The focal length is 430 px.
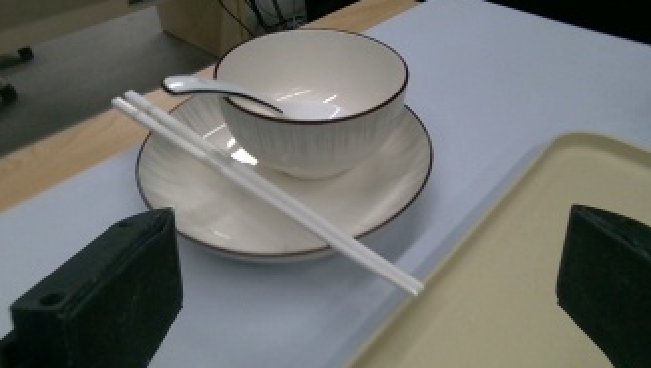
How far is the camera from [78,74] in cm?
161.3

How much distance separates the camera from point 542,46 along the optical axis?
0.433 m

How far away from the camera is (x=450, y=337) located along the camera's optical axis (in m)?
0.201

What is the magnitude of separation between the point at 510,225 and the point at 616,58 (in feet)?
0.897

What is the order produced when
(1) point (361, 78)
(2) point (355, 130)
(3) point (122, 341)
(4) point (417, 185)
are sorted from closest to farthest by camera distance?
(3) point (122, 341)
(2) point (355, 130)
(4) point (417, 185)
(1) point (361, 78)

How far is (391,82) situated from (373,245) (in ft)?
0.331

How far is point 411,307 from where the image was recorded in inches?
8.04

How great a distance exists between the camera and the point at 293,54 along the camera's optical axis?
294 mm

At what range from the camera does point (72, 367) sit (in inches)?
2.20

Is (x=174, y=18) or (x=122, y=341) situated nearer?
(x=122, y=341)

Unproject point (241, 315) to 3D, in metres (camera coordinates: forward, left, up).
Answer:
(0.214, 0.042, -0.066)

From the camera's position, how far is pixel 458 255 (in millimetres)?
229

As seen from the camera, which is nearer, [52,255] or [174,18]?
[52,255]

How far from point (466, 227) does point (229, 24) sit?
5.133 feet

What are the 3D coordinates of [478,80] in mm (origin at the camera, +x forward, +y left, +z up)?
(386, -136, 92)

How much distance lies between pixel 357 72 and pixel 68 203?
0.206 metres

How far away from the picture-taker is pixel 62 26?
45.38 inches
